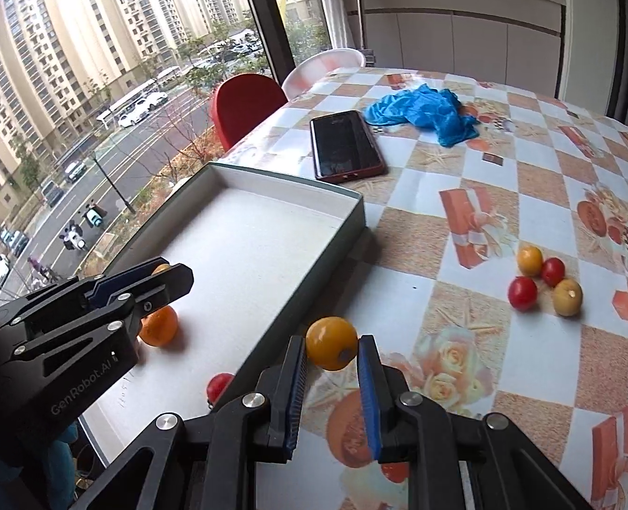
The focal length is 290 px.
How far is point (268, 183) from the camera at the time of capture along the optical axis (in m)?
0.29

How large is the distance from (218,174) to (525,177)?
0.35m

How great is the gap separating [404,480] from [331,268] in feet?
0.51

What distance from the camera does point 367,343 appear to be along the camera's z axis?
0.11 meters

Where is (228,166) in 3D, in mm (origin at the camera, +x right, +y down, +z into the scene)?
(-98, -101, 309)

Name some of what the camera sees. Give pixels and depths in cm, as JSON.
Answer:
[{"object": "orange fruit", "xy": [159, 325], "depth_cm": 19.5}, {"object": "round yellow tomato", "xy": [332, 342], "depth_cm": 10.9}, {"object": "dark phone", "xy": [344, 145], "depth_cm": 32.7}, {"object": "crumpled blue glove", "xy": [422, 109], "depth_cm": 32.1}, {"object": "red tomato", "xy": [219, 386], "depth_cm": 15.5}, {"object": "tray", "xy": [262, 233], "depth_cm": 26.9}]

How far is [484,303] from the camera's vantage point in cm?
17.7

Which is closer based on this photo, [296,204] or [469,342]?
[469,342]

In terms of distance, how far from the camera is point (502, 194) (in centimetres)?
23.5

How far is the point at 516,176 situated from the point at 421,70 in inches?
56.06

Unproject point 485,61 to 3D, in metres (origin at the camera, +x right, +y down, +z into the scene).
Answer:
(0.842, -1.008, 1.026)

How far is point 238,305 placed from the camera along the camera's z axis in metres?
0.22

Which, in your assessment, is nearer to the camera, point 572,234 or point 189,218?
point 572,234

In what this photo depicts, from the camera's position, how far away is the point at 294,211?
0.28m

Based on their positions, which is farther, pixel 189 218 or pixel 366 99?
pixel 366 99

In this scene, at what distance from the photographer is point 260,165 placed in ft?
1.17

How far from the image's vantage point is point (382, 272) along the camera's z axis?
0.21 metres

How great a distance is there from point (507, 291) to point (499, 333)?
0.117 feet
